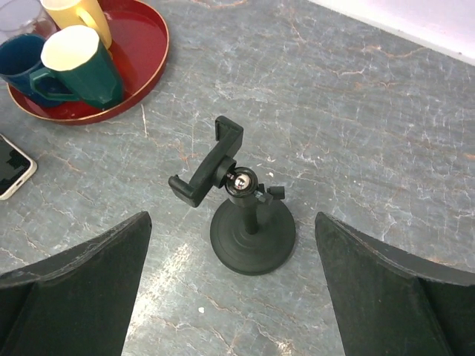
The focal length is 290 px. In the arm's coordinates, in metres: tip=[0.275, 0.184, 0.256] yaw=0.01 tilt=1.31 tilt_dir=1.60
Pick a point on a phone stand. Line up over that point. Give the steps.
Phone stand: pixel (253, 225)
Going straight down, the gripper lands at: (251, 277)
Error right in the picture: about 0.006 m
Error up in the picture: about 0.054 m
Picture right, in the arm's axes = (cos(yaw), sin(yaw)) = (cos(0.01), sin(0.01)) = (1.000, 0.010)
Picture up, in the arm's axes = (-sin(yaw), cos(yaw)) = (-0.010, 1.000)
Move = error right * picture right + error up * picture up = 0.006 * (1.000, 0.010) + 0.054 * (-0.010, 1.000) = (0.005, 0.054) m
New position = tip + move = (0.275, 0.184) + (0.005, 0.054) = (0.280, 0.238) m
Length of the move = sqrt(0.005^2 + 0.054^2) = 0.054 m
Lined up before the move (within 0.02 m)? 0.054 >= 0.02, so no
